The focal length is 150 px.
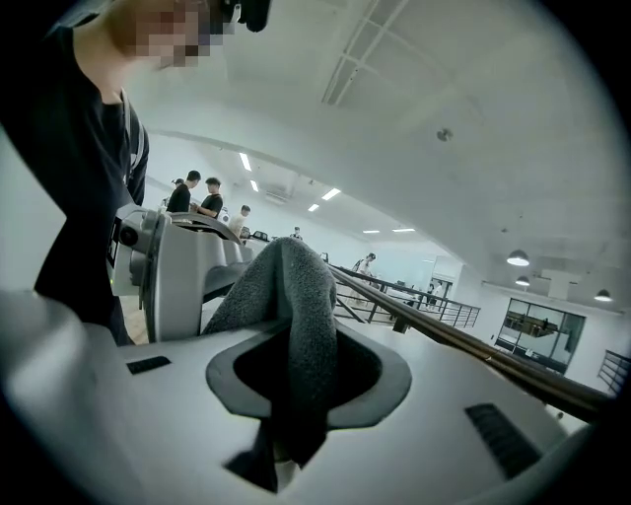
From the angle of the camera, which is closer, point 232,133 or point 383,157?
point 232,133

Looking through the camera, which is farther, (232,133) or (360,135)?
(360,135)

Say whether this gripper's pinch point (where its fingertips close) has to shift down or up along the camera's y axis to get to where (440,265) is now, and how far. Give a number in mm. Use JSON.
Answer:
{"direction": "down", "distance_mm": 578}

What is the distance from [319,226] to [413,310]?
19.144ft

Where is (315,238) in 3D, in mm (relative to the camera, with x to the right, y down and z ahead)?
(147, -404, 6384)

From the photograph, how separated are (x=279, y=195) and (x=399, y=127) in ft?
16.360

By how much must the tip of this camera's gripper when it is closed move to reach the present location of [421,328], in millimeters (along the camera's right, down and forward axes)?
(497, 311, 421)

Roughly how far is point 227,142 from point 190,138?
0.770 meters

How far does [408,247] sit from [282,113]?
5984 mm

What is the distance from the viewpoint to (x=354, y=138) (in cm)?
201.6

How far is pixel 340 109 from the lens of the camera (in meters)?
1.878

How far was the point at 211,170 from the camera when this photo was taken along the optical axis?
4.353 metres

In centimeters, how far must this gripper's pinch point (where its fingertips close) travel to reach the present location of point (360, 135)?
278.1

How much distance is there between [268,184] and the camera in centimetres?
586.3

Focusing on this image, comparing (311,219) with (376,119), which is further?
(311,219)

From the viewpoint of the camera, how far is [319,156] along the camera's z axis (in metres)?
2.012

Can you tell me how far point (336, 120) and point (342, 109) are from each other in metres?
0.256

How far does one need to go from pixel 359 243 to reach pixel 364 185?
4304 millimetres

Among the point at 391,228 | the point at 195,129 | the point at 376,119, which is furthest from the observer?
the point at 391,228

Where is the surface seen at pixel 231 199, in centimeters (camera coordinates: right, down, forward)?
(-344.9, -205.5, 580.4)

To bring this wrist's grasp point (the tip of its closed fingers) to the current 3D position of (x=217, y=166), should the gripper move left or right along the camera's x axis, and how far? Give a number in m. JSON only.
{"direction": "left", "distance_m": 3.416}

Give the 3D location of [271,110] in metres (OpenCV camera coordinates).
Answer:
(-0.606, -2.078, 1.754)

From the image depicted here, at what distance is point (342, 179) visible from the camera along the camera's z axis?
7.018 feet

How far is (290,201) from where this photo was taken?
6.121 meters

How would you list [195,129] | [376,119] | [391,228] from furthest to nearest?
[391,228] > [376,119] > [195,129]

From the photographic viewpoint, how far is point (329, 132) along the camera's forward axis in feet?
6.408

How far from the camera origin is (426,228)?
2552 millimetres
